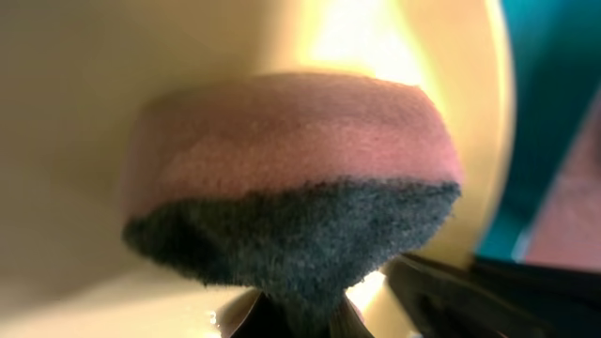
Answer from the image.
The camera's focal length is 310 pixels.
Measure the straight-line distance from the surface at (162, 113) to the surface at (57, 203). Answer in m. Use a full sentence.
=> In the real scene, the surface at (162, 113) and the surface at (57, 203) are separated by 0.030 meters, point to point.
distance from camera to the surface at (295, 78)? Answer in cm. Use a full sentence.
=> From where the picture was taken, the surface at (295, 78) is about 7.1 centimeters away.
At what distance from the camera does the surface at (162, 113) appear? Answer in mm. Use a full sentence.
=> The camera is separated from the surface at (162, 113) by 65 millimeters.
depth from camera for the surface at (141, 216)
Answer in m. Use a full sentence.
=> In this image, the depth of the surface at (141, 216) is roughly 0.065 meters.
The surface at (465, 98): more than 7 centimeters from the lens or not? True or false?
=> True
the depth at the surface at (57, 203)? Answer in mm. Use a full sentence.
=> The distance from the camera to the surface at (57, 203) is 65 millimeters.
